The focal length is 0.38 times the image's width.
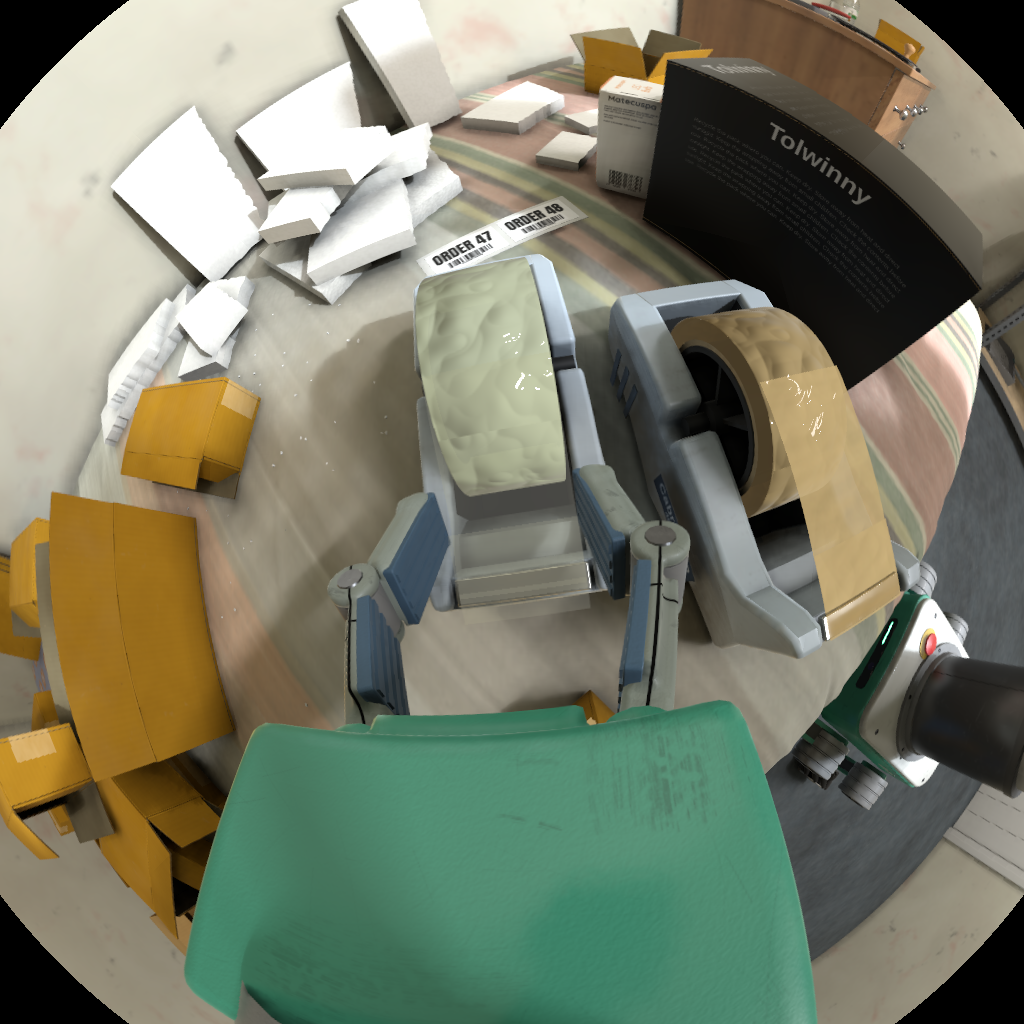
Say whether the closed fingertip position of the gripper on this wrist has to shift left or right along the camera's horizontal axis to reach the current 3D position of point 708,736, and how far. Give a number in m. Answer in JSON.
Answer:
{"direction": "right", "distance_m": 0.024}

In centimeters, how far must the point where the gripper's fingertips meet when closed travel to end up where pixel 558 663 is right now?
14.6

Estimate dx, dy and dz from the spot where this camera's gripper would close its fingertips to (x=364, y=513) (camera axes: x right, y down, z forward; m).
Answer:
(-0.105, -0.003, 0.138)

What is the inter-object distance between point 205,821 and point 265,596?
0.728ft

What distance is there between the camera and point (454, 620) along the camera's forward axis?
0.809ft

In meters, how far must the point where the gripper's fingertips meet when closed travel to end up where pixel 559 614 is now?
0.132

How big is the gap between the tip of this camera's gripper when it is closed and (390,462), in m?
0.170

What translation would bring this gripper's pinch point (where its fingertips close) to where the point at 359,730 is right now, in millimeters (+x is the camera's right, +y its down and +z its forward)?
(-26, 35, -70)

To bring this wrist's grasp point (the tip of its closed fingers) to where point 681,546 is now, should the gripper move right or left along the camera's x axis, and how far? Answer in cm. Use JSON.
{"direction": "right", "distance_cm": 4.1}

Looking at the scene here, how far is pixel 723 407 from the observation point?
0.162m

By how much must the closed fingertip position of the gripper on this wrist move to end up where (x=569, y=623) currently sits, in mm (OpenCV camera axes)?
(38, 67, 110)

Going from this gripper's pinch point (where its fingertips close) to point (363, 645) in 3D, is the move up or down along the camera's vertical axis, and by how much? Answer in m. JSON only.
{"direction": "down", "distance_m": 0.025}

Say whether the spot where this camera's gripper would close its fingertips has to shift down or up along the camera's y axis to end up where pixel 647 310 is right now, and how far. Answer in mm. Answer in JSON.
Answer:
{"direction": "up", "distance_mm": 108}

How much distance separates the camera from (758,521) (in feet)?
0.720

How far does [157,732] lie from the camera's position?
171 millimetres

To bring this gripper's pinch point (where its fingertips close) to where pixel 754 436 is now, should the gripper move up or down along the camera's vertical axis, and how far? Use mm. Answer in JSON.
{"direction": "up", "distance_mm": 35}

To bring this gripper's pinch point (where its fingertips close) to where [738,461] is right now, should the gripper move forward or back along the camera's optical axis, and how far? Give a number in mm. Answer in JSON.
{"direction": "forward", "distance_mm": 38}

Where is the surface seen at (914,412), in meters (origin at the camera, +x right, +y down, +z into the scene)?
(0.390, -0.097, 0.217)

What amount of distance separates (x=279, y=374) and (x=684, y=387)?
0.332 m

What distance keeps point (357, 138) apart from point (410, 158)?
0.058 metres
